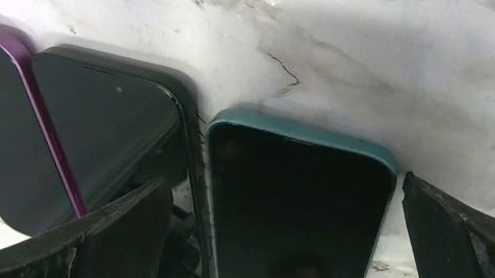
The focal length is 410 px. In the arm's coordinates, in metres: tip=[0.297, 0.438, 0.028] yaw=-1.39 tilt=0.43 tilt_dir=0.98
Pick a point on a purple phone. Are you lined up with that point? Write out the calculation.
Purple phone: at (10, 131)
Going straight down, the gripper lands at: (291, 179)
Offset right in the picture ≈ -0.141 m
Offset up in the picture ≈ -0.005 m, after correcting for the viewing angle (in raw pixels, the point is above the landing spot)
Picture right, in the arm's axes = (cos(yaw), sin(yaw)) = (cos(-1.39), sin(-1.39)) = (0.180, -0.984)
Picture up, in the arm's axes = (-sin(yaw), cos(yaw)) = (0.984, 0.180)
Move = offset right × picture right + offset up × picture up = -0.141 × (0.180, -0.984) + (-0.005) × (0.984, 0.180) = (-0.030, 0.138) m
Goal = tip + move = (0.297, 0.438) + (-0.030, 0.138) = (0.267, 0.576) m
Distance to move = √((-0.030)² + 0.138²) = 0.141 m
Lined up (within 0.02 m)? 0.141 ≥ 0.02, so no
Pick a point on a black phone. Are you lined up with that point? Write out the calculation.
Black phone: at (114, 152)
Going straight down, the gripper lands at: (291, 179)
Offset right in the picture ≈ -0.082 m
Offset up in the picture ≈ -0.004 m
Picture right, in the arm's axes = (cos(yaw), sin(yaw)) = (cos(-1.39), sin(-1.39)) = (0.180, -0.984)
Picture up, in the arm's axes = (-sin(yaw), cos(yaw)) = (0.984, 0.180)
Move = offset right × picture right + offset up × picture up = -0.082 × (0.180, -0.984) + (-0.004) × (0.984, 0.180) = (-0.019, 0.080) m
Goal = tip + move = (0.297, 0.438) + (-0.019, 0.080) = (0.278, 0.518) m
Distance to move = √((-0.019)² + 0.080²) = 0.082 m
Lined up (within 0.02 m)? 0.082 ≥ 0.02, so no
